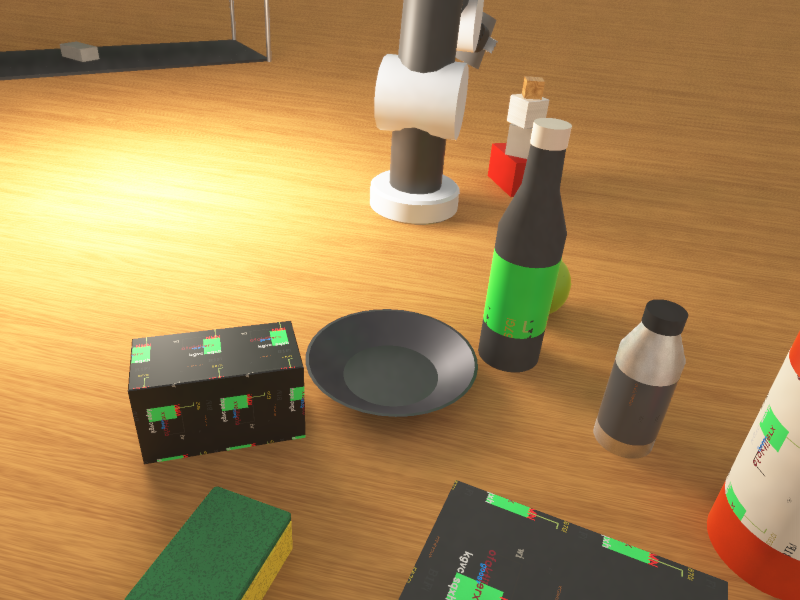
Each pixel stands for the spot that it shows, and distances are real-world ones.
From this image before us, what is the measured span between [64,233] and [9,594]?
19.75 inches

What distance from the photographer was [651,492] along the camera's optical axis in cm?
49.1

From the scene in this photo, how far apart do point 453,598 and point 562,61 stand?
173.8 centimetres

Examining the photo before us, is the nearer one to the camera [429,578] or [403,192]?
[429,578]

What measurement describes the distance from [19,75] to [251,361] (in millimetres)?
1211

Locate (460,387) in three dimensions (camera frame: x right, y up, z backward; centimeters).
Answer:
(5.3, -7.6, -55.2)

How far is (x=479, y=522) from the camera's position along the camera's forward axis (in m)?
0.43

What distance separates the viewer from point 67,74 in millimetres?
1374

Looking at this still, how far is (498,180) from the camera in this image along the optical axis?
3.267 ft

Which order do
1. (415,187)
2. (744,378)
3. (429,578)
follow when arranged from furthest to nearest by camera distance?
1. (415,187)
2. (744,378)
3. (429,578)

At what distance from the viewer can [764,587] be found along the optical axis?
0.42 metres

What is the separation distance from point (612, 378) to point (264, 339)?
279 mm

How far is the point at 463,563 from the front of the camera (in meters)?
0.40

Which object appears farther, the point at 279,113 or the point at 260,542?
the point at 279,113

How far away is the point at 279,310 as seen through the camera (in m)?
0.67

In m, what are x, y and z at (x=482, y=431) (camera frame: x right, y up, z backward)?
(0.070, -0.111, -0.535)

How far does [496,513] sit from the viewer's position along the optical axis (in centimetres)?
43.4
